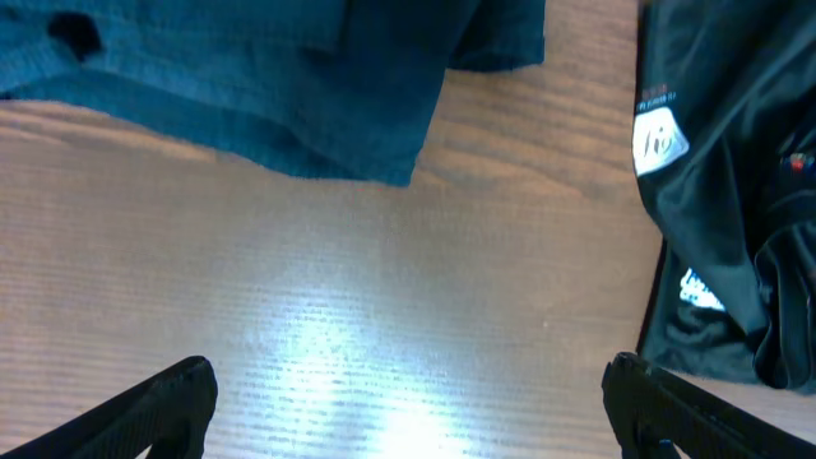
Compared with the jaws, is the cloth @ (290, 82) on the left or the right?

left

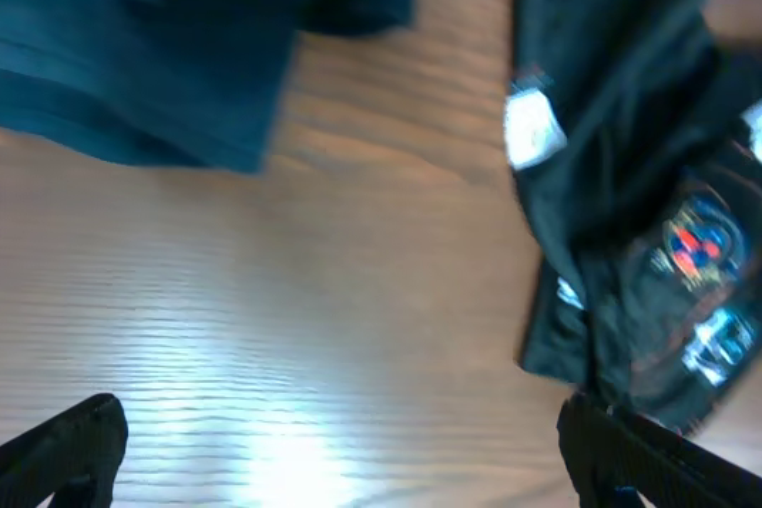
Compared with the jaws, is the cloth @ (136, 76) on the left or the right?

left

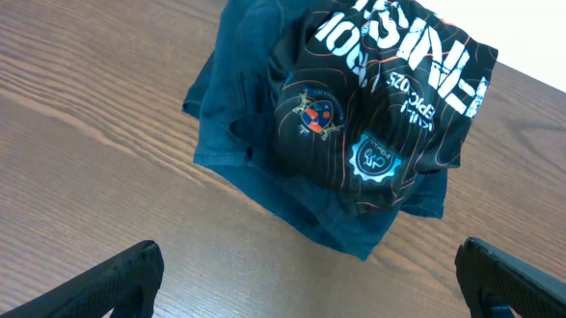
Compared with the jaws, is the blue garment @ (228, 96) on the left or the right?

left

